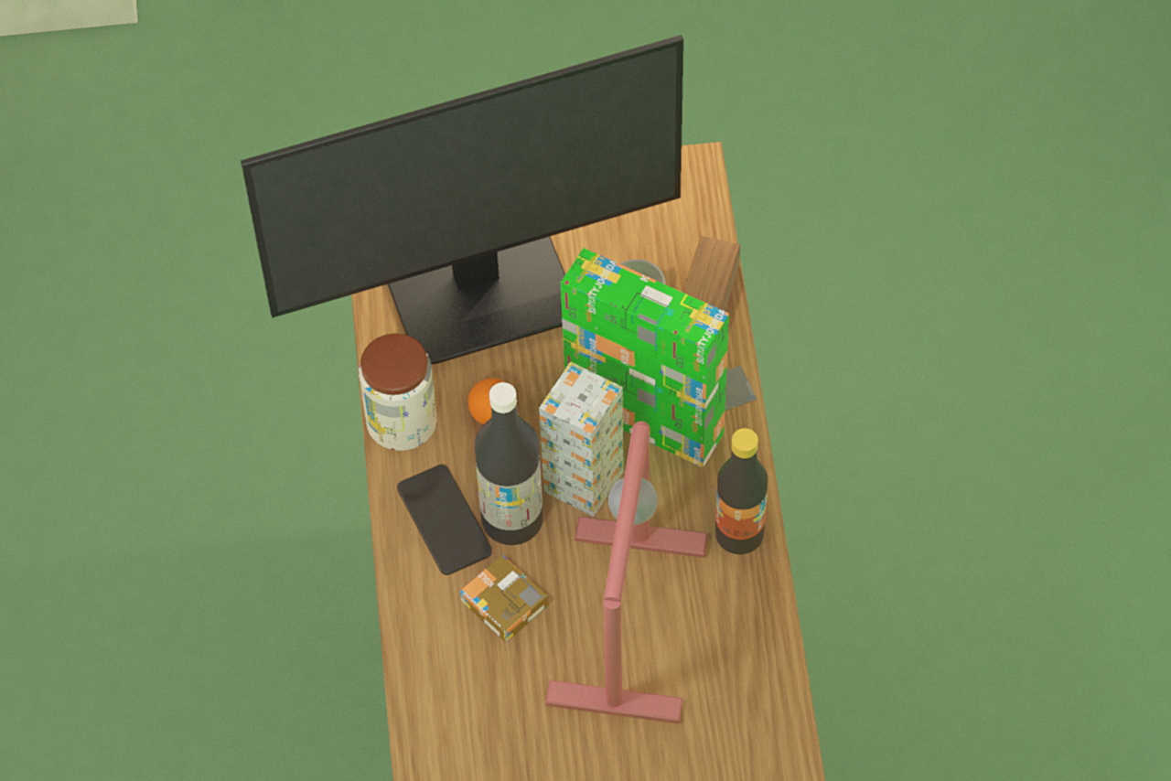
How far does the camera sit from the box at (x=649, y=351)? Use centimetres.
367cm.
Which of these is closer to the viewer: the spot at pixel (x=507, y=368) or the spot at pixel (x=778, y=56)?
The spot at pixel (x=507, y=368).
Hey, which is nearer the camera, the spot at pixel (x=47, y=168) or the bottle at (x=741, y=497)?
The bottle at (x=741, y=497).
What is the direct line distance between the bottle at (x=741, y=497) and the box at (x=649, y=351)? Use centimetres.
20cm.
i need the depth for the spot at pixel (x=619, y=592)
Use centimetres.
344cm.
the spot at pixel (x=79, y=707) further from lens than the spot at pixel (x=578, y=537)
Return a boolean.
True
Kindly provide the distance between the spot at pixel (x=619, y=592) and the spot at pixel (x=284, y=359). Use centimetres.
141cm.
What's the z-distance of the spot at pixel (x=284, y=359) from the camera? Use centimetres.
473cm.
